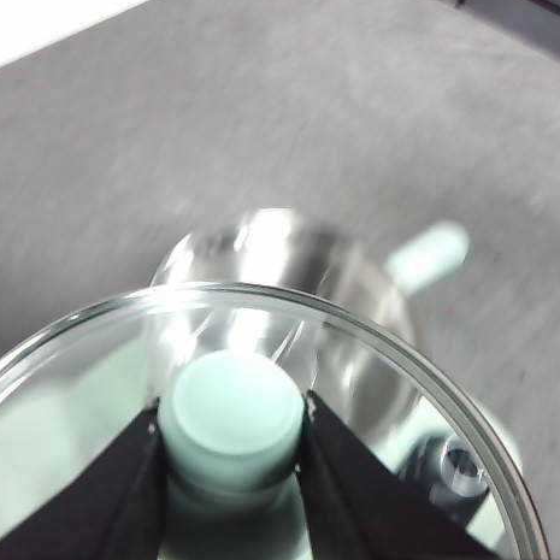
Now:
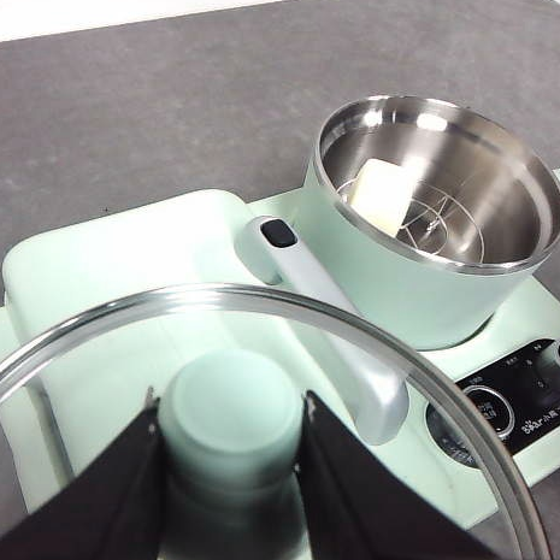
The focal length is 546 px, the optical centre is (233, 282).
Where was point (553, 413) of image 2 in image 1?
hidden
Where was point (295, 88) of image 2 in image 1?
[116, 152]
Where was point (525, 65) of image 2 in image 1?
[349, 54]
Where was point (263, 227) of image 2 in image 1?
hidden
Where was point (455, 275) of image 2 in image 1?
hidden
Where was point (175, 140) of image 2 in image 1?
out of view
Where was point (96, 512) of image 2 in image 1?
on the gripper
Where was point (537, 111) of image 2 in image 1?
[371, 110]
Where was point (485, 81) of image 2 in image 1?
[314, 86]
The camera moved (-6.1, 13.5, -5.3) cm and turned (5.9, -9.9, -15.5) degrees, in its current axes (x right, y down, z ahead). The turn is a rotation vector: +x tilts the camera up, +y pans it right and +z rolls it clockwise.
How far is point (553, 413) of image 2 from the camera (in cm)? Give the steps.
In image 1: hidden, so can't triangulate
Estimated depth ≈ 33.9 cm
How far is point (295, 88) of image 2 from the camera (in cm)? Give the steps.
In image 1: (116, 152)
Lens distortion: small
Corrected for the turn = (116, 152) rotated by (-5.9, 9.9, 15.5) degrees = (242, 198)
Shift in y = 198 - 88 = 110 px
Pixels from centre = 198 - 282 = -84 px
Depth = (focal length * move down - pixels from centre * move ahead) / shift = (546 * 13.5 - (-84) * (-5.3)) / 110 = (7371 - 445.2) / 110 = 6925.8 / 110 = 63.0 cm
